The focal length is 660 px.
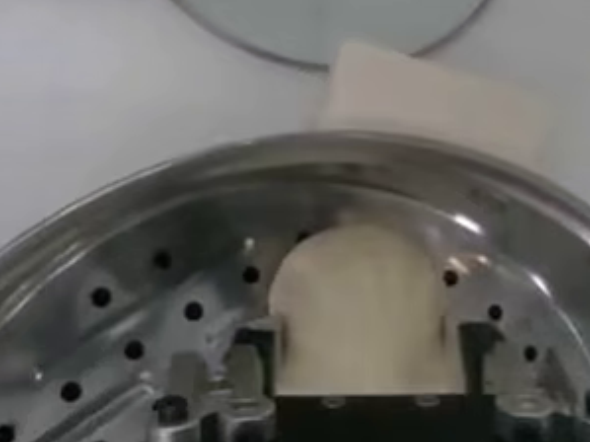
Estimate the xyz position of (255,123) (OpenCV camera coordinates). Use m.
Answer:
(-0.023, -0.058, 0.388)

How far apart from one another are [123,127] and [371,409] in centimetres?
27.0

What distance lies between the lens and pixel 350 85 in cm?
24.7

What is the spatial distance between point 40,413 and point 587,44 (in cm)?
37.3

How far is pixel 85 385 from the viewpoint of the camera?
0.234 m

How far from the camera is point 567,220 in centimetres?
22.8

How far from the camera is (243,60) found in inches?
15.44

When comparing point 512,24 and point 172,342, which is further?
point 512,24

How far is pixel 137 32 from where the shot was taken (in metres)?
0.388

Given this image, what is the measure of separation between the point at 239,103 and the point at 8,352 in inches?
8.35

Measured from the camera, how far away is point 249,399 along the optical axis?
0.529 feet

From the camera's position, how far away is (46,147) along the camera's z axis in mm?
377

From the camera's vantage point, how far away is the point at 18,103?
0.376 metres

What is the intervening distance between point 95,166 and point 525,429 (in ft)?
0.969

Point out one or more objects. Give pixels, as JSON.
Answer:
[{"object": "baozi", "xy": [366, 308]}]

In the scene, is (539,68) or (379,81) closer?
(379,81)

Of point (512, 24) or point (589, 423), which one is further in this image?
point (512, 24)

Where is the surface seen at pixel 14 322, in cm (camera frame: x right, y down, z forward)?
(-9.6, 3.5, 23.4)
